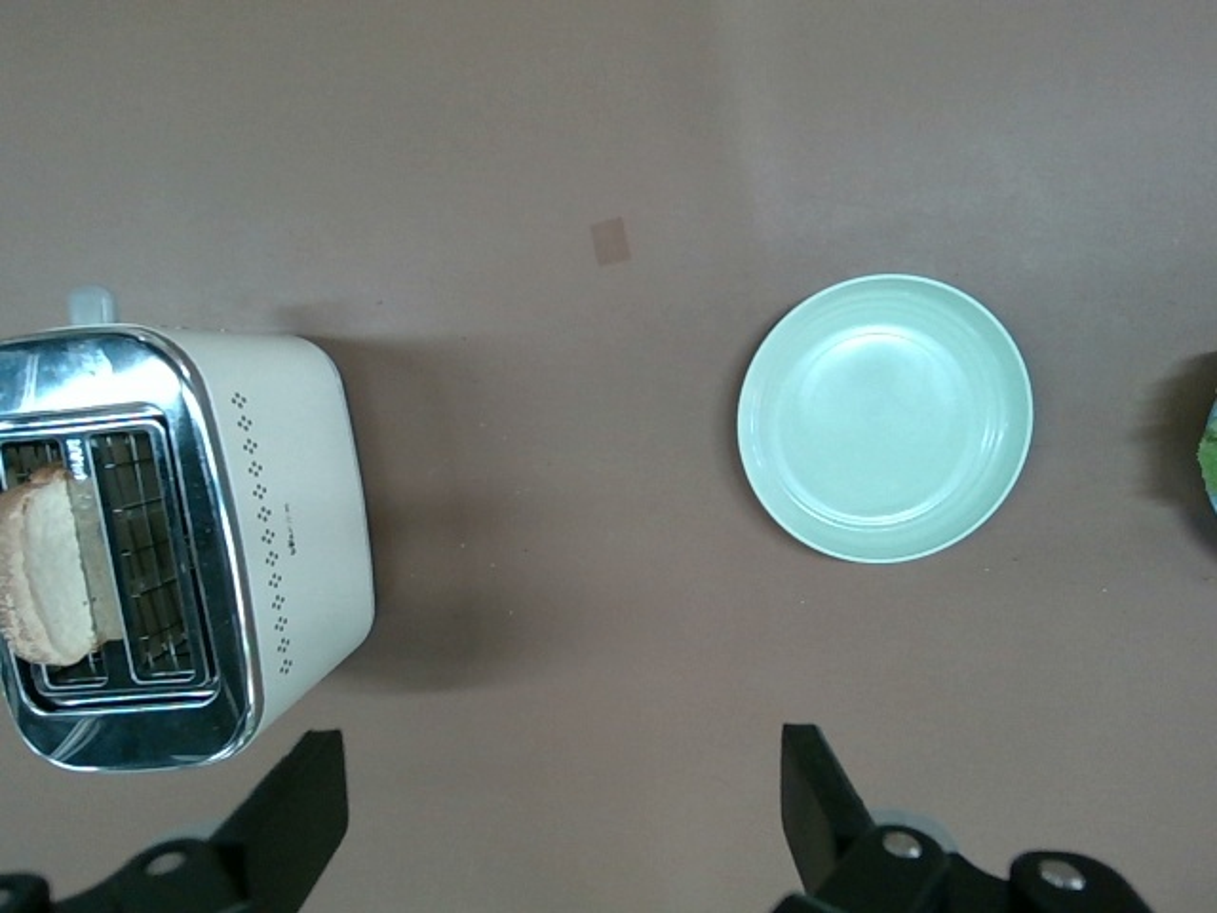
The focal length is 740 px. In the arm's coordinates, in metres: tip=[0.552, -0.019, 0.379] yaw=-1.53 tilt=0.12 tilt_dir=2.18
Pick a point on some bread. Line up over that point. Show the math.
Bread: pixel (48, 613)
Where the gripper would land: (653, 469)
Offset right in the picture ≈ -0.295 m
Offset up in the picture ≈ -0.038 m
Picture right, in the arm's axes = (cos(yaw), sin(yaw)) = (cos(-1.53), sin(-1.53)) = (0.041, -0.999)
Picture up, in the arm's axes = (-sin(yaw), cos(yaw)) = (0.999, 0.041)
Move = offset right × picture right + offset up × picture up = -0.295 × (0.041, -0.999) + (-0.038) × (0.999, 0.041) = (-0.050, 0.293) m
Goal = tip + move = (0.552, -0.019) + (-0.050, 0.293) = (0.502, 0.274) m
Distance to move = √((-0.050)² + 0.293²) = 0.297 m
Lined up before moving (within 0.02 m)? 0.297 ≥ 0.02, so no
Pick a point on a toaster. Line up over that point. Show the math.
Toaster: pixel (210, 442)
Where the gripper would land: (653, 469)
Offset right in the picture ≈ -0.222 m
Offset up in the picture ≈ 0.044 m
Picture right, in the arm's axes = (cos(yaw), sin(yaw)) = (cos(-1.53), sin(-1.53)) = (0.041, -0.999)
Picture up, in the arm's axes = (-sin(yaw), cos(yaw)) = (0.999, 0.041)
Move = offset right × picture right + offset up × picture up = -0.222 × (0.041, -0.999) + 0.044 × (0.999, 0.041) = (0.035, 0.224) m
Goal = tip + move = (0.552, -0.019) + (0.035, 0.224) = (0.587, 0.205) m
Distance to move = √(0.035² + 0.224²) = 0.227 m
Lined up before moving (within 0.02 m)? 0.227 ≥ 0.02, so no
